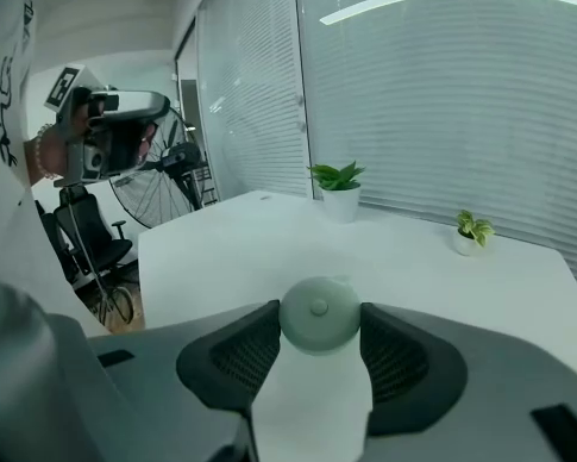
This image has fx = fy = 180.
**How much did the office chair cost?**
Can't tell from the photo.

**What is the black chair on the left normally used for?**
It is normally used for sitting on.

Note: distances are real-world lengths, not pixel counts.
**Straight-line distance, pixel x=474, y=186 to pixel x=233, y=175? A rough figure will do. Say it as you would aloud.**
One hundred twenty-eight centimetres.

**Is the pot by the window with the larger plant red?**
No, the larger plant's pot is white.

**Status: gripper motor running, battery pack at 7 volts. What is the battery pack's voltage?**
The battery pack is at 7 volts.

